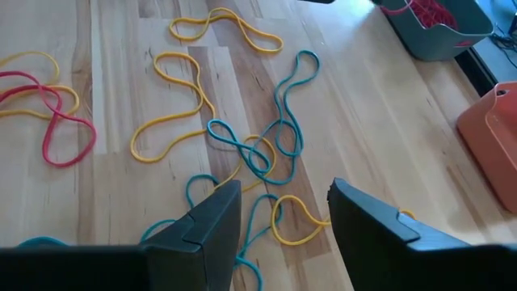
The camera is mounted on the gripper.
Along the approach direction, how far is the teal basket near <435, 44> past the fingertips? Tell me briefly.

About 27.8 cm, forward only.

Along the approach direction, how far is the orange basket near <481, 115> past the fingertips? Tell me briefly.

About 19.8 cm, forward only.

For the teal basket near <435, 44>, what's the left/right correction for the gripper? Tell me briefly.

21.8 cm right, approximately.

